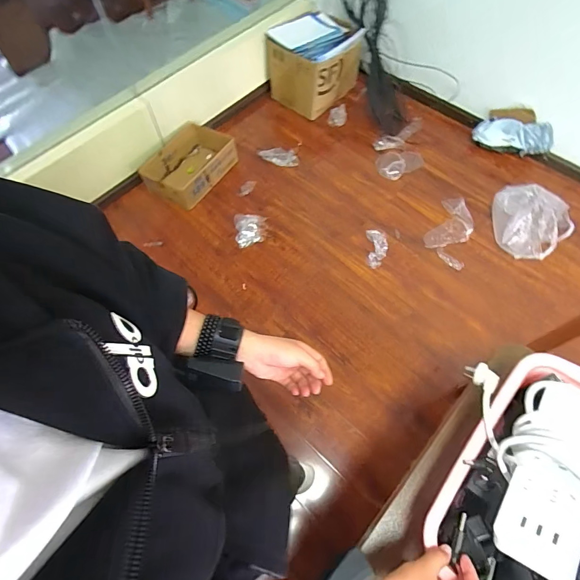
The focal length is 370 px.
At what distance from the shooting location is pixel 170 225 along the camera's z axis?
65.20 inches

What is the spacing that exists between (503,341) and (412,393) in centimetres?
38.6

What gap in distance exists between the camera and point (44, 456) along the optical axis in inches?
7.56

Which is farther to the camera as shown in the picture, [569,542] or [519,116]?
[519,116]

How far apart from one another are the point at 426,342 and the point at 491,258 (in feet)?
1.614

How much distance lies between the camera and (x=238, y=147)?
180.1 centimetres

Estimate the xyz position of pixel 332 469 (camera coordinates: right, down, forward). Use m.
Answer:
(0.141, 0.600, 1.228)

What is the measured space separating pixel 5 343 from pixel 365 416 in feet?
4.114

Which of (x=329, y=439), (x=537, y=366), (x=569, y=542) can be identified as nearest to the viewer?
(x=569, y=542)

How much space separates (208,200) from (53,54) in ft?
4.516

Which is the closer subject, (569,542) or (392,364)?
(569,542)

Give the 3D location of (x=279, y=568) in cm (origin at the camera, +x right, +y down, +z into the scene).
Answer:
(-1.3, 35.7, 47.1)

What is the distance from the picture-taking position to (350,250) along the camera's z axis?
1.567 metres

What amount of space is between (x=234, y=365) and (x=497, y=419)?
0.364 meters

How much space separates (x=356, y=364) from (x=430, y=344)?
290 millimetres

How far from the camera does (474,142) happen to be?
1.864m

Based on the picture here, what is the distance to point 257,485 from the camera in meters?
0.522

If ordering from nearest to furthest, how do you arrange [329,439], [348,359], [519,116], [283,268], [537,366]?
[537,366] → [329,439] → [348,359] → [283,268] → [519,116]

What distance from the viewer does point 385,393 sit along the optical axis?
52.51 inches

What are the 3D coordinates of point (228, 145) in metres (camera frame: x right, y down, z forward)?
(-0.288, -0.674, 1.719)

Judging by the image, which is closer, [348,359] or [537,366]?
[537,366]

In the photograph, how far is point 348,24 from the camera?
6.008ft

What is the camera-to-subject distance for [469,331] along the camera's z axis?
1.396 meters
